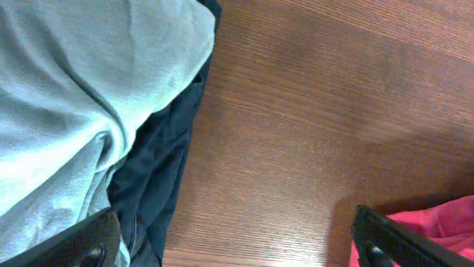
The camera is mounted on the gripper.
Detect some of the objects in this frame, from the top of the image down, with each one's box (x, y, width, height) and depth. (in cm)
dark navy cloth: [107, 0, 114, 266], 18.1 cm
light blue cloth: [0, 0, 214, 262], 11.8 cm
pink cloth: [349, 196, 125, 71], 24.7 cm

